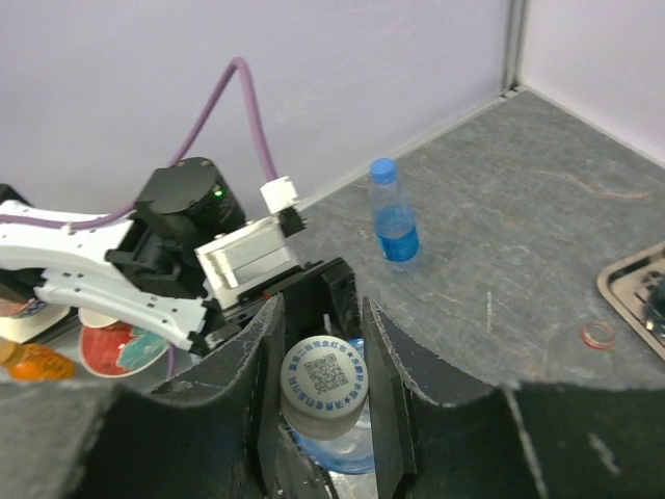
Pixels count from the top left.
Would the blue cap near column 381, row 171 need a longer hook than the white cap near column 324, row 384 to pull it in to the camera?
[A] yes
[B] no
[A] yes
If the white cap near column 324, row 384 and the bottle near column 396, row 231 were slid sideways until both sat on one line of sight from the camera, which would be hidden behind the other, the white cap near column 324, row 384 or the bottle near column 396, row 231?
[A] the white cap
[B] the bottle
[B] the bottle
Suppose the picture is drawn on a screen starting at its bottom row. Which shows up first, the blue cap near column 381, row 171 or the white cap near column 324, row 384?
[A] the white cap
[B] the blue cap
[A] the white cap
